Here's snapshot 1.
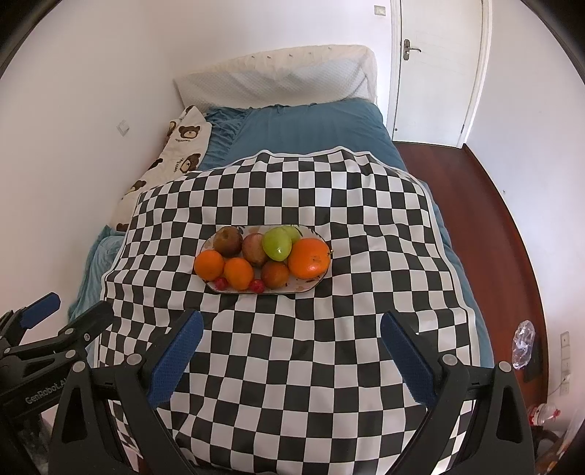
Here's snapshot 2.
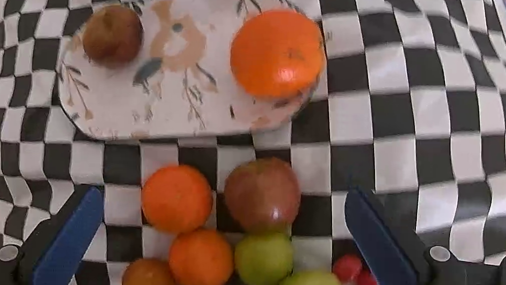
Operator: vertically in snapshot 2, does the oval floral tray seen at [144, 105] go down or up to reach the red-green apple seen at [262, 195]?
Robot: down
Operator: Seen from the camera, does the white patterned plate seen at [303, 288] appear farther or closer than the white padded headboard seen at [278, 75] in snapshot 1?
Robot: closer
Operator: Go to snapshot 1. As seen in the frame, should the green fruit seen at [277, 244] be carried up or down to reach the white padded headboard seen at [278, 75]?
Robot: up
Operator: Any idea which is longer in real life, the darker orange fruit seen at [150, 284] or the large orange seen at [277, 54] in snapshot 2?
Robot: large orange
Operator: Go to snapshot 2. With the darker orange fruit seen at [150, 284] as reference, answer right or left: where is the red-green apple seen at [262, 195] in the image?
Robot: right
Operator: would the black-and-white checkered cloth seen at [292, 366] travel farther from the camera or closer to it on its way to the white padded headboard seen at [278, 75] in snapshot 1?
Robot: farther
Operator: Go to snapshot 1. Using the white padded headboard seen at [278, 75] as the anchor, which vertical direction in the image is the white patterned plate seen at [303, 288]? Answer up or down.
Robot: down
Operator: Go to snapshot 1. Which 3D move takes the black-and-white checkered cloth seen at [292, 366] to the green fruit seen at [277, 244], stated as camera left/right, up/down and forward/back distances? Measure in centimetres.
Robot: 2.8 to the left, 20.2 up, 6.3 forward
